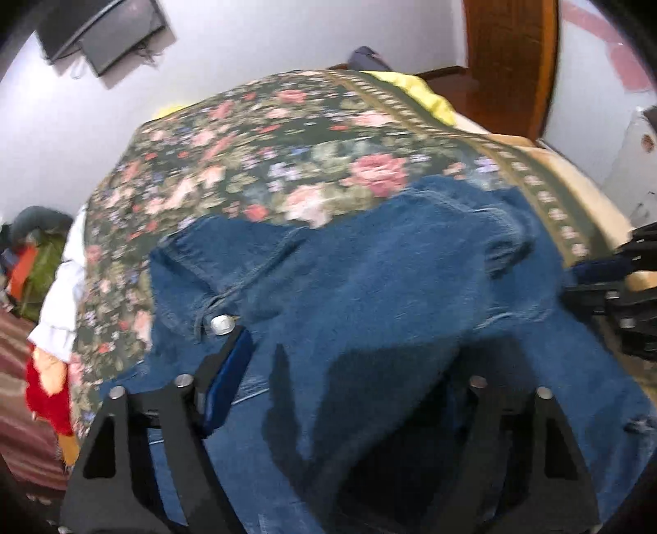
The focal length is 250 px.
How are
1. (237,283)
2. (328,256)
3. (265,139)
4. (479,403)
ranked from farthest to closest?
(265,139)
(237,283)
(328,256)
(479,403)

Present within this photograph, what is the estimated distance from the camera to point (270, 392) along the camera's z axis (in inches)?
6.04

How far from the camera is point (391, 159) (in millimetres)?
210

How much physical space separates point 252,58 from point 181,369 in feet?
4.544

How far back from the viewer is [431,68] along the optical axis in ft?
4.493

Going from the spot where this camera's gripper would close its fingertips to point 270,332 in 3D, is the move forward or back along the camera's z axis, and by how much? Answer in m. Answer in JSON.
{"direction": "forward", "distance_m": 0.043}

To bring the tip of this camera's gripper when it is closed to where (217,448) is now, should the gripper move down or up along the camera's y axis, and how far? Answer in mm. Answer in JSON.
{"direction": "down", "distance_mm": 117}

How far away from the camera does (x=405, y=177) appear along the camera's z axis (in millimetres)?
200

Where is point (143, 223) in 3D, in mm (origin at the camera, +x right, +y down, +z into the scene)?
(-343, -76, 369)

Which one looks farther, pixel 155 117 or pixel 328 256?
pixel 155 117

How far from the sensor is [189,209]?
0.243 metres

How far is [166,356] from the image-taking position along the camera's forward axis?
0.207 metres

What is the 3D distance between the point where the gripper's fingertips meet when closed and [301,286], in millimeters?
49

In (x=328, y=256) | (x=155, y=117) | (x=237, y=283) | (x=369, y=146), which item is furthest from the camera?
(x=155, y=117)

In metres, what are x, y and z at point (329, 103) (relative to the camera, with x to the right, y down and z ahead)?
(0.001, -0.247, 0.332)

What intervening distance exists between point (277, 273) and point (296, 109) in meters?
0.279

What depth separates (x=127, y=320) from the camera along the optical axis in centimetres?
26.0

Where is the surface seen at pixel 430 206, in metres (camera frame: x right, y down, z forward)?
(0.059, -0.034, 0.137)

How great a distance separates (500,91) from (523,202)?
6.299 feet

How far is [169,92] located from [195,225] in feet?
4.054

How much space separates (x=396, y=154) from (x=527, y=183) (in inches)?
4.95

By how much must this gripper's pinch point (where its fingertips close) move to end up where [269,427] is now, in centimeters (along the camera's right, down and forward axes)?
(-3.9, 7.5, 1.0)

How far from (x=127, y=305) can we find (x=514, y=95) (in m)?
2.148

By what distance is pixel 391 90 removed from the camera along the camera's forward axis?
1.043 feet

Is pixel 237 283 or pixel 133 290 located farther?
pixel 133 290

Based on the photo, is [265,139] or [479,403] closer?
[479,403]

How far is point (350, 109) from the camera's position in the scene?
0.316m
